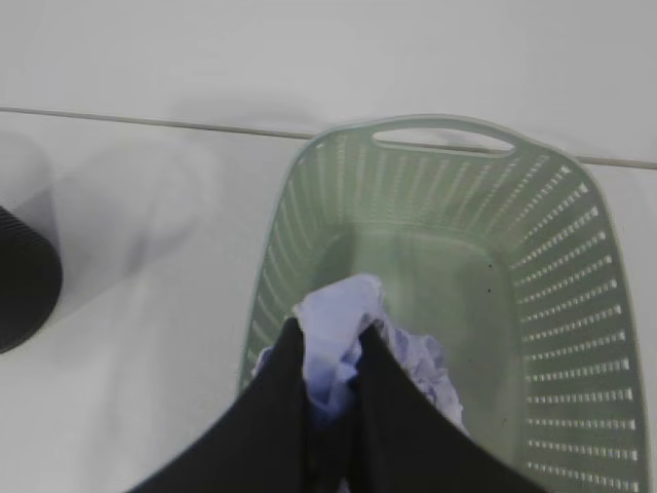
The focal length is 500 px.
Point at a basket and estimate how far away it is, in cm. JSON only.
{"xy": [559, 340], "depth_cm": 25.3}
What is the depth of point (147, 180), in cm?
31.3
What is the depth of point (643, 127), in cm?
33.5
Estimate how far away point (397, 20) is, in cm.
36.1
